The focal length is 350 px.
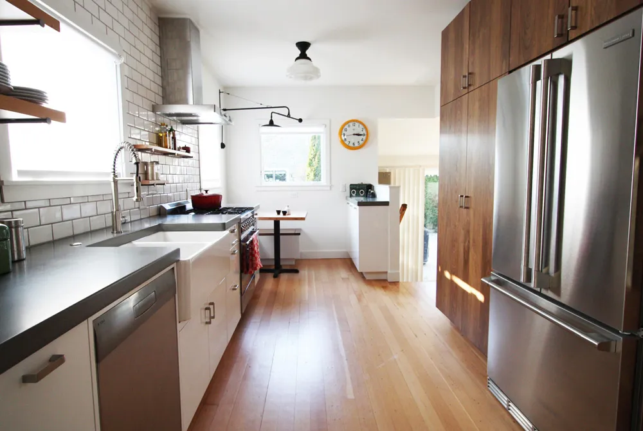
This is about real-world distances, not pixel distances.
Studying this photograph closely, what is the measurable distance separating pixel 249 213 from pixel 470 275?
200cm

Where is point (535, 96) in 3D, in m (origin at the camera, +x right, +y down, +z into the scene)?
(0.95, -0.53, 1.54)

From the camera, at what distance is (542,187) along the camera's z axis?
58.9 inches

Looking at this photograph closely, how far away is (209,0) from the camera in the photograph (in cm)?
271

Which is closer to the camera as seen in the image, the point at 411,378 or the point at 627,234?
the point at 627,234

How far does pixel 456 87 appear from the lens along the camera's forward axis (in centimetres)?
258

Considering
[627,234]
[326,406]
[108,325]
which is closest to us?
[108,325]

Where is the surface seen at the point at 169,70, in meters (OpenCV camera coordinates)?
(-1.33, -1.27, 3.03)

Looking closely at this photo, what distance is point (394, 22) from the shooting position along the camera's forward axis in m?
3.14

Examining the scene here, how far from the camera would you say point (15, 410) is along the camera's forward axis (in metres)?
0.65

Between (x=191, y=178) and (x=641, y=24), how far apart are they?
3.61 m

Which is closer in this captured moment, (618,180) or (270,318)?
(618,180)

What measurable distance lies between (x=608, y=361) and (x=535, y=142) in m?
0.91

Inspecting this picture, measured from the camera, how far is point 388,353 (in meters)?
2.48

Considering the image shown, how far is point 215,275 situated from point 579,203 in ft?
5.99

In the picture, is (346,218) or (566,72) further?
(346,218)

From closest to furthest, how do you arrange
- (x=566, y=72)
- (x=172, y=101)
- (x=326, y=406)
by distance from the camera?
(x=566, y=72)
(x=326, y=406)
(x=172, y=101)

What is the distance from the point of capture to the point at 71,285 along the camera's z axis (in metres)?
0.99

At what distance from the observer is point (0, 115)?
141 centimetres

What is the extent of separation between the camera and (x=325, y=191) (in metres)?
5.38

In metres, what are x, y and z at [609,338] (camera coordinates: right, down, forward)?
(1.00, 0.43, 1.20)

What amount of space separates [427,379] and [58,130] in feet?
8.33

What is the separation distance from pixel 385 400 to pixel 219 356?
1046 millimetres
